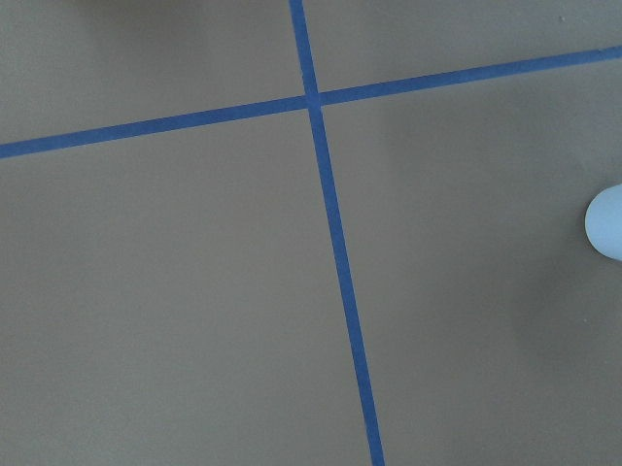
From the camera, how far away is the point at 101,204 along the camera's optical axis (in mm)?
329

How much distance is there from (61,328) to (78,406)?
2.32 inches

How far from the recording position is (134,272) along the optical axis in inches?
13.10

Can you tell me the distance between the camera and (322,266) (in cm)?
34.5

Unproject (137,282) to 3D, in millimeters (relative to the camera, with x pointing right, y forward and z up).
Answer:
(-128, 333, -35)

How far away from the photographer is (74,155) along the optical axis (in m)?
0.326

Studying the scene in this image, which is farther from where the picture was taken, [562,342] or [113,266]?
[562,342]

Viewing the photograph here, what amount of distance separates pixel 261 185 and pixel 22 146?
0.566ft

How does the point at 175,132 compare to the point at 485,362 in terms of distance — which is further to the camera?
the point at 485,362

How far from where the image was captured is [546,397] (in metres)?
0.364

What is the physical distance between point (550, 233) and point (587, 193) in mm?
44

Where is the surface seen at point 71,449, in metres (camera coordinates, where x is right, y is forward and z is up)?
(-0.178, 0.333, -0.158)

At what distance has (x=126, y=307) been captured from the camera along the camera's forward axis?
0.333 metres

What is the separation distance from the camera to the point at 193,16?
33.0cm

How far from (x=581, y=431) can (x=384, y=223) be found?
23.7 centimetres

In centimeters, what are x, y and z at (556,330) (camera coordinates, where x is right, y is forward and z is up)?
(19.7, 36.3, -7.6)

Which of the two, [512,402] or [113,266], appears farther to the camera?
[512,402]

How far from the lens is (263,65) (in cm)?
33.6

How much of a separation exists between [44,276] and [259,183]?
0.170m

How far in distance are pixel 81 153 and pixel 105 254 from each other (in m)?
0.075

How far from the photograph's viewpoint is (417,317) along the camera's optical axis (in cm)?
35.3
